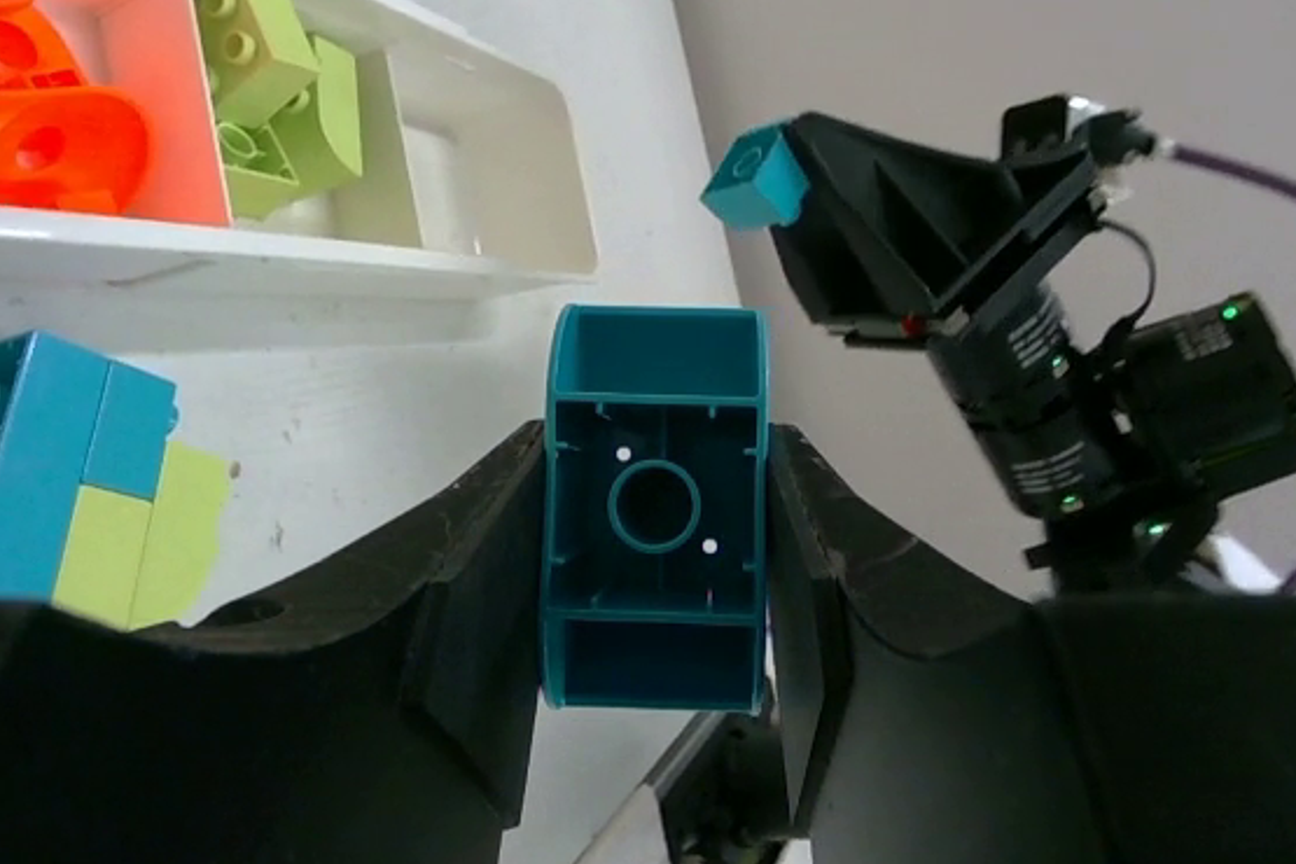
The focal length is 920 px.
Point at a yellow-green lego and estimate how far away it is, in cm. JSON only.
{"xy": [255, 47], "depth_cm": 25.9}
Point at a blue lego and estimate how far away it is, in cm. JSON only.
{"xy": [655, 416], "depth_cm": 13.7}
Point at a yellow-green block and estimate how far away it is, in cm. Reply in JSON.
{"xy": [110, 521], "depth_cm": 21.4}
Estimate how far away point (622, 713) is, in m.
0.47
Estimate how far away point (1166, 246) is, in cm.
74.3
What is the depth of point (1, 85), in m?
0.22
